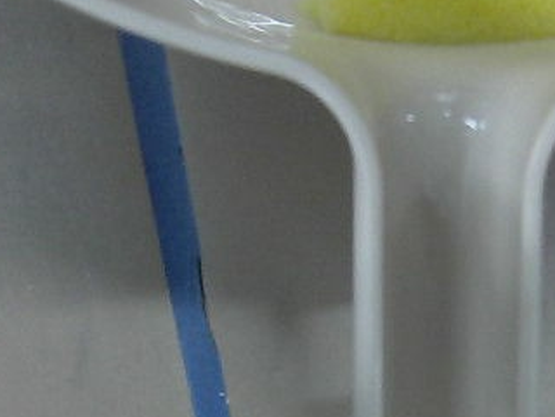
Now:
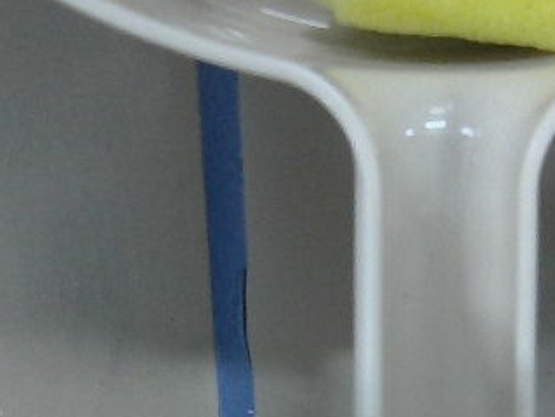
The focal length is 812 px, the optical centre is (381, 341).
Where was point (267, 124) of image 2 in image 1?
[204, 108]
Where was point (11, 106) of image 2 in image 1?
out of view
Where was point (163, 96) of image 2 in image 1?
[93, 89]
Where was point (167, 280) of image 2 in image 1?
[122, 275]
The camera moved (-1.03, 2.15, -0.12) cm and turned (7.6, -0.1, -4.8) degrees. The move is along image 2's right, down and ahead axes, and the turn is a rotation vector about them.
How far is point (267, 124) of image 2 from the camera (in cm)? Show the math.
In image 1: (204, 108)
Lens distortion: small
Corrected for the turn = (204, 108) rotated by (-7.6, 0.1, 4.8) degrees = (226, 208)
Parallax in y = 208 − 124 = 84 px
Pixels from centre = 208 − 341 = -133 px
Depth = (focal length × move down − pixels from centre × move ahead) ÷ parallax = (812 × 2.15 − (-133) × (-0.12)) ÷ 84 = (1745.8 − 15.96) ÷ 84 = 1729.84 ÷ 84 = 20.6 cm
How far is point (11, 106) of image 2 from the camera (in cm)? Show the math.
In image 1: out of view, so can't triangulate
Estimated depth ≈ 20.0 cm
